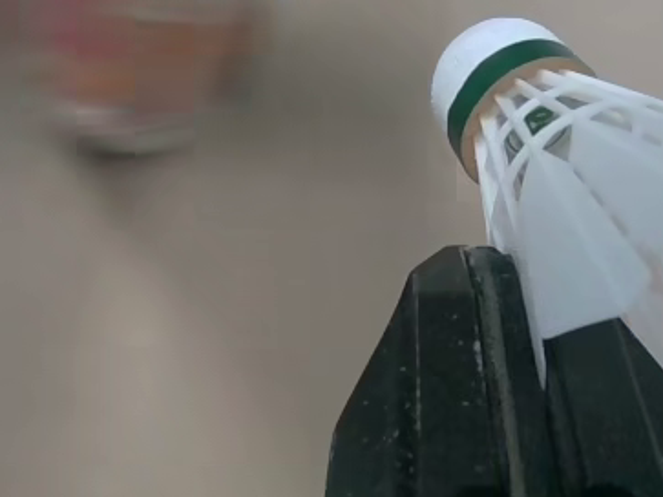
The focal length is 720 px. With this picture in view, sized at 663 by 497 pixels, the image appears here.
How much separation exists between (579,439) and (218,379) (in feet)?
0.578

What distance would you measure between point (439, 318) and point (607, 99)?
45mm

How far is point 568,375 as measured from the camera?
0.207ft

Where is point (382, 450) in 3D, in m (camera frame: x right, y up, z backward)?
(0.004, -0.017, -0.061)

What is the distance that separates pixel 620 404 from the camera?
0.061 metres

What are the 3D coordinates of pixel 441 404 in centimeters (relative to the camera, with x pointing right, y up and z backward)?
(0.9, -1.3, -6.2)

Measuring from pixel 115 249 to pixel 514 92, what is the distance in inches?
6.91

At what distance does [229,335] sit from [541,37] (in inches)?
6.12

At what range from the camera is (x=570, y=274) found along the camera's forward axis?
7.2 centimetres

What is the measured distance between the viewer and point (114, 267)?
0.791 ft

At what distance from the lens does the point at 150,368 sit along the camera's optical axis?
22.2 centimetres

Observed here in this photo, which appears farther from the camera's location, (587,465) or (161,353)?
(161,353)

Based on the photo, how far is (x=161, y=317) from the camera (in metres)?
0.234

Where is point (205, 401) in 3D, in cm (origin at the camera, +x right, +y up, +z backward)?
(-3.6, -4.4, -22.0)

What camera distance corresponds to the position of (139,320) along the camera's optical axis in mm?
232

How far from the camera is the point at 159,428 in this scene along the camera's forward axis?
0.693 feet

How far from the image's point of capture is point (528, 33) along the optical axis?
0.108 meters

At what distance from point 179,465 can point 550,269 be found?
6.17 inches
